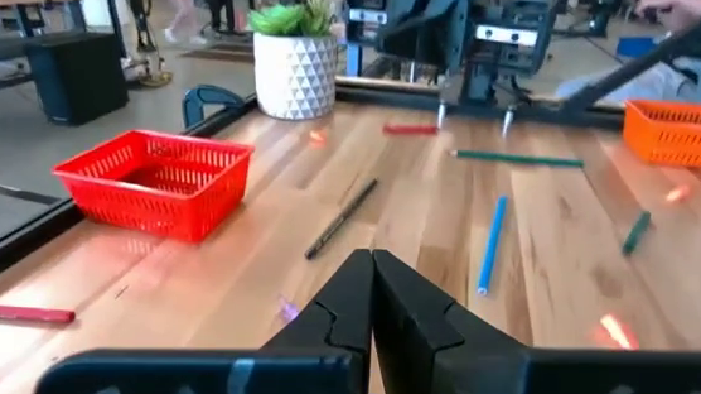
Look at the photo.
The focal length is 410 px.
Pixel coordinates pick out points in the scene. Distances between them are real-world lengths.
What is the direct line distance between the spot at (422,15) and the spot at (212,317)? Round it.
11 in.
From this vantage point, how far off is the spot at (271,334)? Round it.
11 in.
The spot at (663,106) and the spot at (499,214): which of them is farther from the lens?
The spot at (663,106).
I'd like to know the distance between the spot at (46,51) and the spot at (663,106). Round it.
128 in.
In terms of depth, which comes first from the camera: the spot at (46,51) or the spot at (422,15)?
The spot at (422,15).
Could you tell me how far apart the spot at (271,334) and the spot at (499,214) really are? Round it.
10 in.
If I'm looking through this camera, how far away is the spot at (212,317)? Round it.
11 in.
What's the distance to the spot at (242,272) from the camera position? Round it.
13 in.
